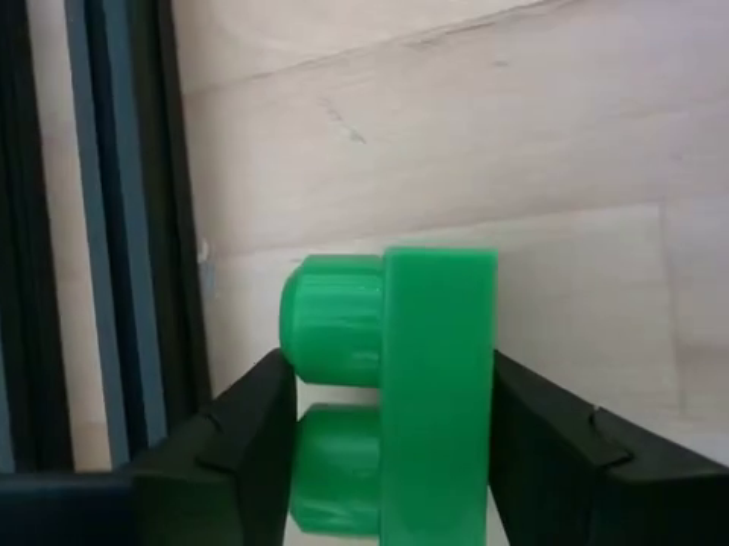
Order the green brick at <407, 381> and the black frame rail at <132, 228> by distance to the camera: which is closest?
the green brick
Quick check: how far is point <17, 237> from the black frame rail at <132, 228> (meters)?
approximately 0.052 m
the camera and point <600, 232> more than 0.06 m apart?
yes
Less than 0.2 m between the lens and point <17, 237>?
yes
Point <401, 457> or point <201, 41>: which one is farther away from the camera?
point <201, 41>
